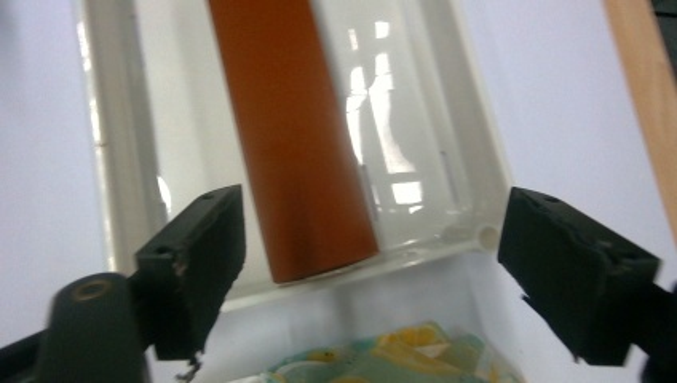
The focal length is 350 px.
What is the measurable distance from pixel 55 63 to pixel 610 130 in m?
0.37

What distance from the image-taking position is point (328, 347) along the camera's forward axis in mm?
201

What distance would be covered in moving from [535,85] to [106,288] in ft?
0.93

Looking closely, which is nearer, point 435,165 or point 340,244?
point 340,244

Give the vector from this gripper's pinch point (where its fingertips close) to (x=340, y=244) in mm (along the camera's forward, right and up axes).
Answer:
(39, -7, -15)

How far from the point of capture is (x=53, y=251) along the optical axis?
18.5 cm

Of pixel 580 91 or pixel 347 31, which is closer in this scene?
pixel 347 31

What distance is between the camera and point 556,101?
0.25 metres

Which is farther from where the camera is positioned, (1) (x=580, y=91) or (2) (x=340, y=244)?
(1) (x=580, y=91)

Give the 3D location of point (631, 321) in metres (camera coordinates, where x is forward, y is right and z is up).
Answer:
(0.066, 0.056, -0.025)

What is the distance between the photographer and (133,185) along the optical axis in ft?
0.59

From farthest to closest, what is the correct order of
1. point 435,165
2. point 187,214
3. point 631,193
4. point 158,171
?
1. point 631,193
2. point 435,165
3. point 158,171
4. point 187,214

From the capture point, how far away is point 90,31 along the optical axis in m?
0.17

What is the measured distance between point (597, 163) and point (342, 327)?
218mm

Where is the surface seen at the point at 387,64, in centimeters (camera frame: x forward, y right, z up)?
(23.1, 3.4, 8.5)

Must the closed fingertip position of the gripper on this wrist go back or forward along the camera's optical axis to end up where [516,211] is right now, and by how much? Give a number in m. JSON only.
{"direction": "back", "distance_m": 0.023}

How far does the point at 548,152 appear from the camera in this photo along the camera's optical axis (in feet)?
0.80

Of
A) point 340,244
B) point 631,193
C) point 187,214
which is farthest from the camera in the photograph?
point 631,193

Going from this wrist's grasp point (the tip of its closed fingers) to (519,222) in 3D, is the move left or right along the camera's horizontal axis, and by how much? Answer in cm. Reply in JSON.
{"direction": "right", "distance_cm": 3.8}

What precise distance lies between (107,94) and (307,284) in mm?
138

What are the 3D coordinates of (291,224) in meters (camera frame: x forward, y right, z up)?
(0.150, -0.020, -0.014)

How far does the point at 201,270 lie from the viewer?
0.07 meters

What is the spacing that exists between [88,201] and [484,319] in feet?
0.81

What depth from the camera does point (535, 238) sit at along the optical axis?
0.271 ft

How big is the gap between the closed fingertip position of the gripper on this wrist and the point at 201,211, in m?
0.05

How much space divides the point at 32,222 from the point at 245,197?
0.11m

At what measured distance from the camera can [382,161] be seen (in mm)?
220
